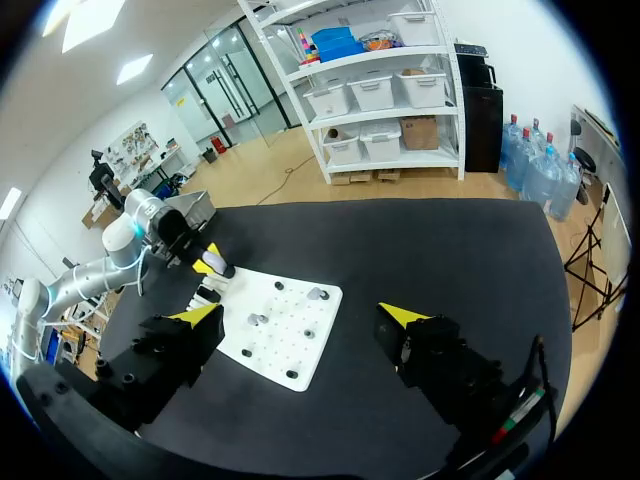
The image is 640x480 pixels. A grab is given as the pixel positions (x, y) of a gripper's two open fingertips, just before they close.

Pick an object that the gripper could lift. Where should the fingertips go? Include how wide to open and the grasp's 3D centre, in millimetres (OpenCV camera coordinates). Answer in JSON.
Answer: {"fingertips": [[303, 311], [334, 284]], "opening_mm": 57, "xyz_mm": [18, 91, 287]}

